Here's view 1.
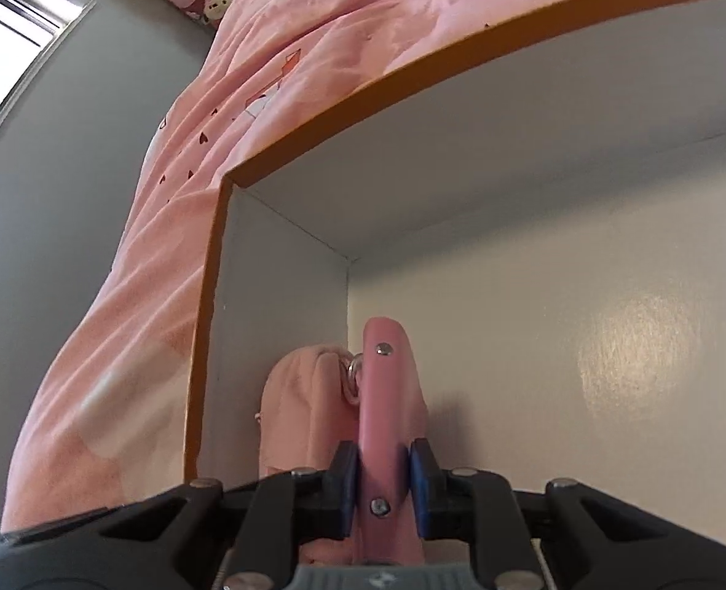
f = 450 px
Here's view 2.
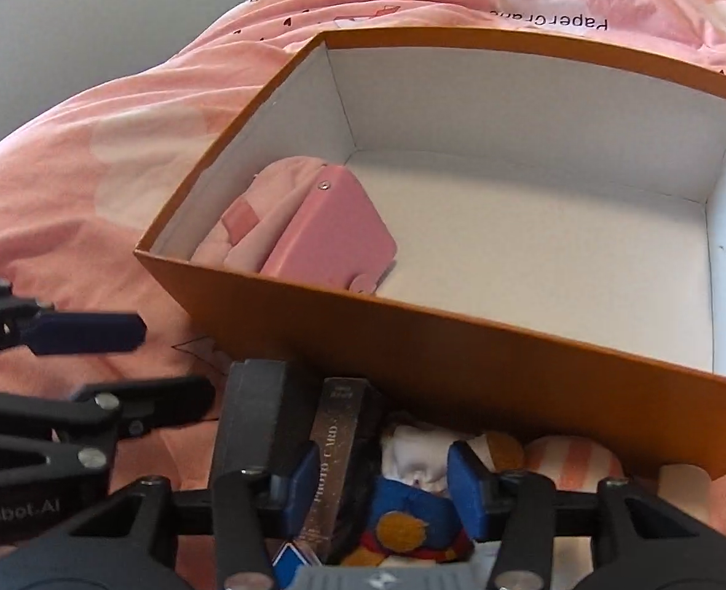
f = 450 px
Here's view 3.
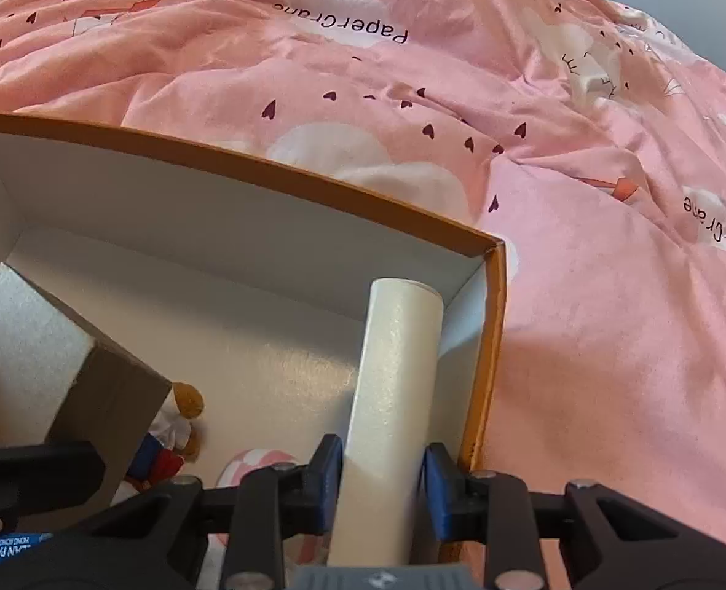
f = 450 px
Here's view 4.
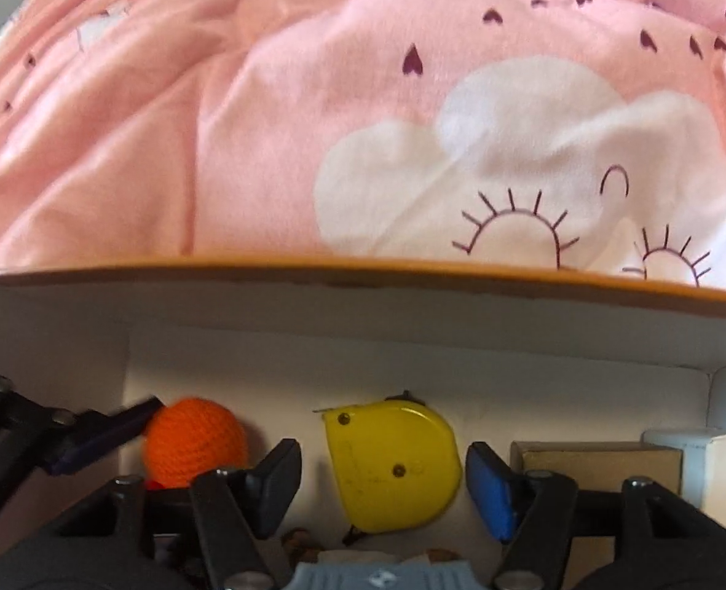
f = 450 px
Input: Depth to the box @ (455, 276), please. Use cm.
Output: 8.5
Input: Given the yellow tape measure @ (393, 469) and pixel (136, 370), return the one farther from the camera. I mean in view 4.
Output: pixel (136, 370)
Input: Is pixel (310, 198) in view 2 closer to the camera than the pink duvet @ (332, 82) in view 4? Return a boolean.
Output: False
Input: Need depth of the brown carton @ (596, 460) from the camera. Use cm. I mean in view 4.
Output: 12.9
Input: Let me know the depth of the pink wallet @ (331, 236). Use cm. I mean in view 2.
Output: 24.3
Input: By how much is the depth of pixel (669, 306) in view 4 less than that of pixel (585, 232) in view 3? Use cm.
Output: 18.8
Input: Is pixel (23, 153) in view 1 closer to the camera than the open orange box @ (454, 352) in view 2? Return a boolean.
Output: False
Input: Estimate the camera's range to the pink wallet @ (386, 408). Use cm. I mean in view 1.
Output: 13.0
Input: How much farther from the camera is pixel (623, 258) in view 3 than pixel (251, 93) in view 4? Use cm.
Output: 4.2
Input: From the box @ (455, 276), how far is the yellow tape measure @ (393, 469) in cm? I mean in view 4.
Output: 11.0
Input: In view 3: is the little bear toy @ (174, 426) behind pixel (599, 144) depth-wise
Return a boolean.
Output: False
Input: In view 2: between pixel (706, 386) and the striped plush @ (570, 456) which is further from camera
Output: striped plush @ (570, 456)
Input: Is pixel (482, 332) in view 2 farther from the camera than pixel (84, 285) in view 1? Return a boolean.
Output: False
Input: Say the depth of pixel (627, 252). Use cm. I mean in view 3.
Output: 25.7
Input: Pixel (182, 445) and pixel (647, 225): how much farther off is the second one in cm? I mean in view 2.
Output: 5.7
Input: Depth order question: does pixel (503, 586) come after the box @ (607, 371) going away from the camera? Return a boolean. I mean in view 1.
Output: False
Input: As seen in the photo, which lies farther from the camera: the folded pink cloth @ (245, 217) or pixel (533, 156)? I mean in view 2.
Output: pixel (533, 156)
